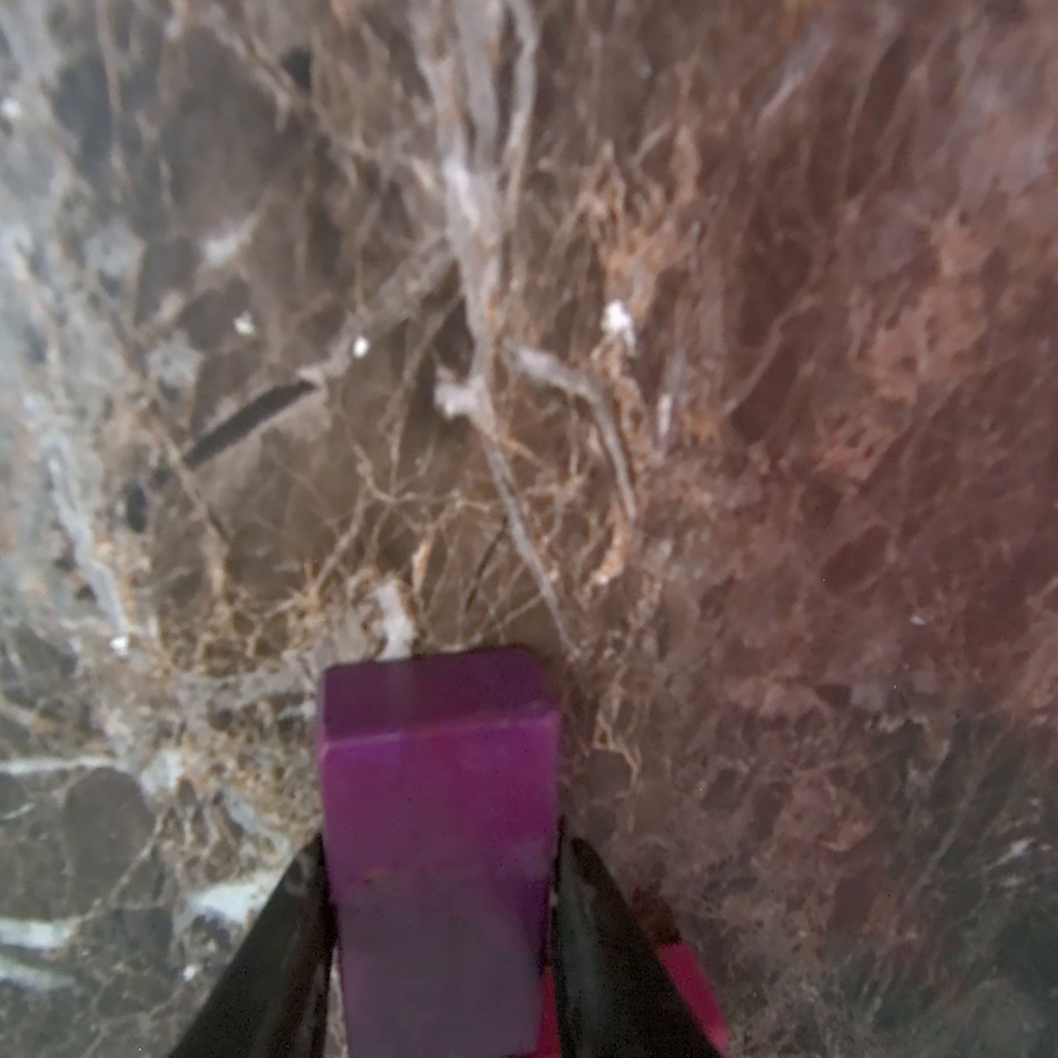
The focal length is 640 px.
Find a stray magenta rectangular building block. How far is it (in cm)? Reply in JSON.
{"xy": [437, 730], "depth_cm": 7.5}
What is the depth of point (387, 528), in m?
0.08
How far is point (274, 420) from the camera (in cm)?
7.2
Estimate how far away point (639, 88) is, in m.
0.07
